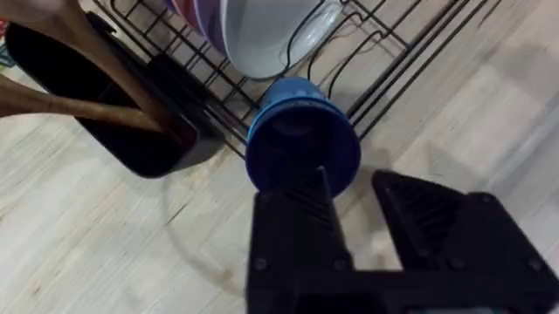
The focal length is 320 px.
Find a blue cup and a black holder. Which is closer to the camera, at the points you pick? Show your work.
Blue cup: pixel (301, 144), depth ≈ 27.9 cm
Black holder: pixel (122, 131), depth ≈ 24.7 cm
Depths: 24.7 < 27.9
Closer to the camera: black holder
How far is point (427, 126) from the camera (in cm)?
33.9
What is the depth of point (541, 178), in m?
0.337
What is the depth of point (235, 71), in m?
0.342
